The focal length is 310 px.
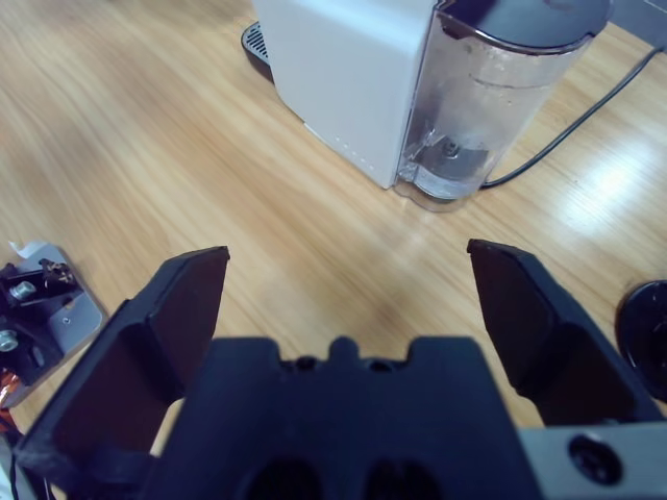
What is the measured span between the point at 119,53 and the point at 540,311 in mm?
547

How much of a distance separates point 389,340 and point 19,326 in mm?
296

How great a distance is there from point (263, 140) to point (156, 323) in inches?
12.17

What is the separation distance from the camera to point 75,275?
288 mm

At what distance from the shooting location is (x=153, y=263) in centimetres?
29.2

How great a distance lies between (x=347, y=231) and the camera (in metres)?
0.300

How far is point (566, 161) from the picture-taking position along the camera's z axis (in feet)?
1.062

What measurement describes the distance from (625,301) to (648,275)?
0.043 m

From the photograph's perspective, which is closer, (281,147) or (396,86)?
(396,86)

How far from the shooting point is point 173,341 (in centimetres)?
8.1

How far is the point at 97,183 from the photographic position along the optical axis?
32.4cm

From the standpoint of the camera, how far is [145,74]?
379 millimetres

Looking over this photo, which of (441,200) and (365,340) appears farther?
(441,200)

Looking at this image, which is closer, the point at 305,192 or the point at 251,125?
the point at 305,192

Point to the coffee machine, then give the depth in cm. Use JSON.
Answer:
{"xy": [344, 73], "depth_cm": 23.9}

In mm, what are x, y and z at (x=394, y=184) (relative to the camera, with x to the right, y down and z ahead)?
(52, -79, 308)

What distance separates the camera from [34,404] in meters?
0.249

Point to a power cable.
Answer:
(563, 134)

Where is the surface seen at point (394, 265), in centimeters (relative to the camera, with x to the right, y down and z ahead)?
(4.9, 0.1, 28.8)
